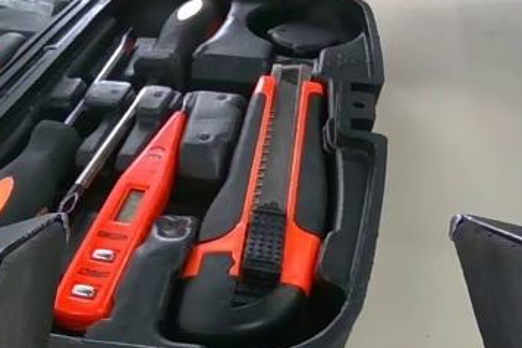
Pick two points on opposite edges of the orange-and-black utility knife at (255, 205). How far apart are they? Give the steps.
Real size ≈ 3.5 cm
Edge pixels: (218, 196), (325, 223)
Apparent size = √((325 − 218)² + (223 − 196)²) = 110 px
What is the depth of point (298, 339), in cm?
15.1
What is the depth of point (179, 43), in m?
0.277
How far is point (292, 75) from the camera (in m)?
0.249
